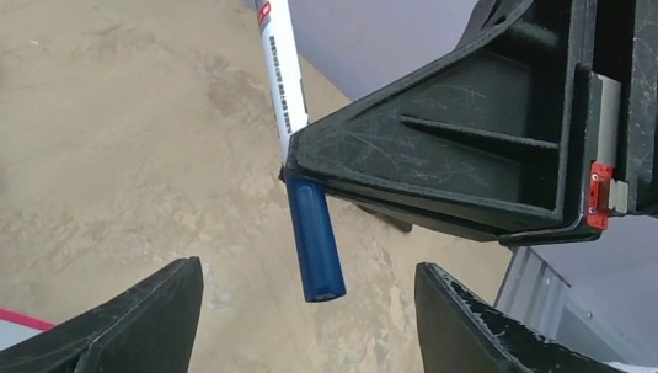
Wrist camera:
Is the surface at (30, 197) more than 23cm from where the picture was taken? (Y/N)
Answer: Y
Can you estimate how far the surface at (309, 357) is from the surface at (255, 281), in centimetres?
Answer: 8.6
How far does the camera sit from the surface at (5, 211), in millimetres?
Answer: 421
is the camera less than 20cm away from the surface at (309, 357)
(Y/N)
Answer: N
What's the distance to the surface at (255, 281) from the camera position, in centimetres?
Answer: 50.0
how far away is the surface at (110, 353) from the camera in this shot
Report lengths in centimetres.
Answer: 8.7
